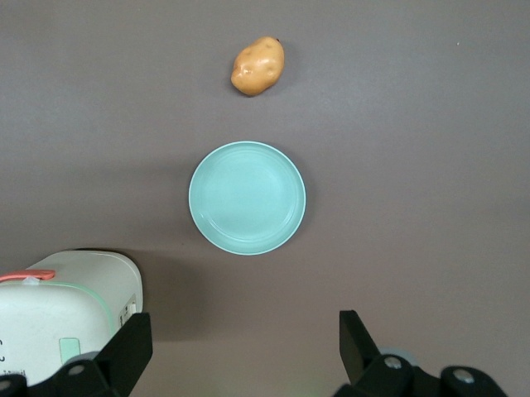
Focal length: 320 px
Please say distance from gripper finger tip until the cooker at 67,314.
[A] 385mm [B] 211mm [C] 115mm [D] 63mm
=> A
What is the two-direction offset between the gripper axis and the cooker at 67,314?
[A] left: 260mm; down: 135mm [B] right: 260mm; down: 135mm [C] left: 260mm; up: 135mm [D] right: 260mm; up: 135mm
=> A
